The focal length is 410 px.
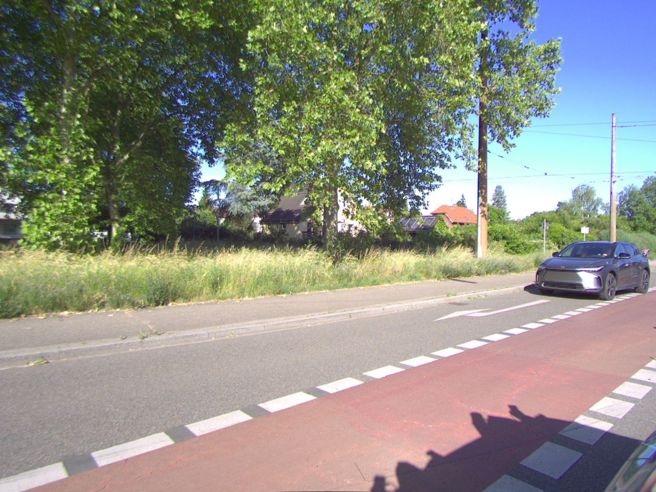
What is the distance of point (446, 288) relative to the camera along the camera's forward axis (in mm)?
11692

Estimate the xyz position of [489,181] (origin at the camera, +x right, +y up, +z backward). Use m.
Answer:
(7.67, 2.94, -19.31)

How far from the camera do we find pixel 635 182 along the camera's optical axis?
53854mm

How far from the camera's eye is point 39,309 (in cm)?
727

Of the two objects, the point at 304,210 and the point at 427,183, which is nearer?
the point at 427,183

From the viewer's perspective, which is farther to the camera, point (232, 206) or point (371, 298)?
point (232, 206)

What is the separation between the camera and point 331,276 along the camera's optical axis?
11676 millimetres

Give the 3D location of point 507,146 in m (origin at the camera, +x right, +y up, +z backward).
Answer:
(6.78, 3.61, -15.34)

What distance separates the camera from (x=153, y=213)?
20.4 meters

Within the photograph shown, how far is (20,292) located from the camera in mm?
7128

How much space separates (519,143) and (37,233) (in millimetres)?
16882

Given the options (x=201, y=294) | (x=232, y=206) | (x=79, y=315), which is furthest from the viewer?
(x=232, y=206)

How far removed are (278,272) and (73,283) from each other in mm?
4433

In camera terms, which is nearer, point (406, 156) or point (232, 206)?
point (406, 156)

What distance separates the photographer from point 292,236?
133ft

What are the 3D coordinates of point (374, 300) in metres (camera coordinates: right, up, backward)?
(1.12, -1.24, -9.70)

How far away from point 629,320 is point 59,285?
11.0 metres

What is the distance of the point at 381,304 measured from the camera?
30.0 feet

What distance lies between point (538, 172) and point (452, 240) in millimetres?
10511

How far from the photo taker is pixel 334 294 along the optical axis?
33.7 feet

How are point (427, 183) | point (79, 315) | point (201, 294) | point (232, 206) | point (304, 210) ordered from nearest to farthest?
point (79, 315)
point (201, 294)
point (427, 183)
point (304, 210)
point (232, 206)

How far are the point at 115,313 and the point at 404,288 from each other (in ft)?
24.0

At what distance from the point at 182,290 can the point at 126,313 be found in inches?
63.8
